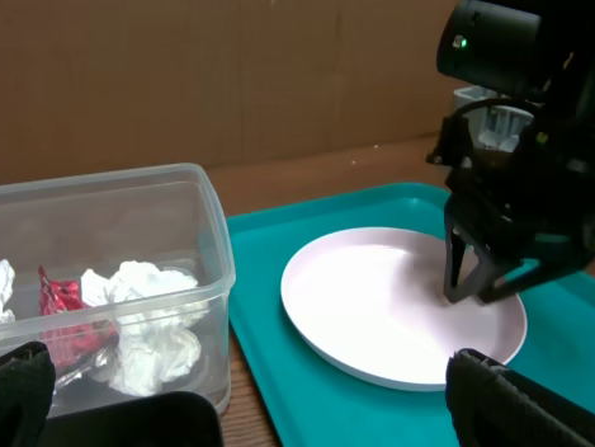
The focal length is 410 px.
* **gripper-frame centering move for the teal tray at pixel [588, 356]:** Right: 9.6 inches / down: 5.8 inches
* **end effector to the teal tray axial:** 6.0 inches
